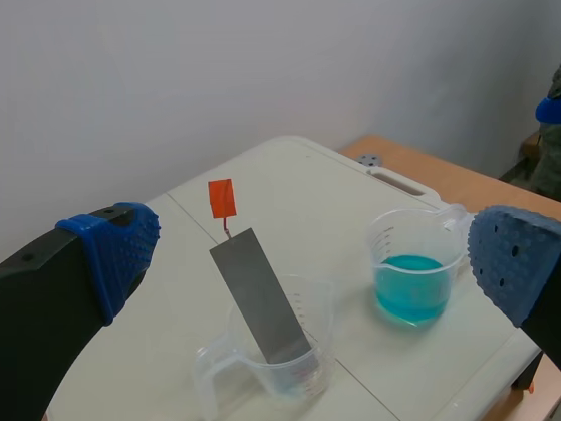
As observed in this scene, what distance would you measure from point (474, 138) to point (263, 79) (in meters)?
0.802

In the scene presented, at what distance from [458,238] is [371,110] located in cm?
60.0

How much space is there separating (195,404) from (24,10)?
53.8 centimetres

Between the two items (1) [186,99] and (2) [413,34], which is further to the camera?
(2) [413,34]

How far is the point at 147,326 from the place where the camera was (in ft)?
1.516

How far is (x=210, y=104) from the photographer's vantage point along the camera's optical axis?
71.4 cm

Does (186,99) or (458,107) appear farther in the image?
(458,107)

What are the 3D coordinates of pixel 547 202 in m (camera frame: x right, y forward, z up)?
(0.483, 0.711, 0.015)

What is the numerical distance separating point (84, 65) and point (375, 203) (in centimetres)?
47.6

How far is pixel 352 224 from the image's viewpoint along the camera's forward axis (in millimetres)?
546

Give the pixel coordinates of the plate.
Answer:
[259,298]

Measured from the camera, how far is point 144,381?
40.5 cm

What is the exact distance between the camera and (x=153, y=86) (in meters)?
0.645

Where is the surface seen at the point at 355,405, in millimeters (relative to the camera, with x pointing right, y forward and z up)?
(67, 353, -175)

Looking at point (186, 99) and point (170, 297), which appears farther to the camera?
point (186, 99)

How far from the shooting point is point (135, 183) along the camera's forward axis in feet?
2.320

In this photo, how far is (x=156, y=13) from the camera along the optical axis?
1.973 feet

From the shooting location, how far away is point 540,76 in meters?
1.284
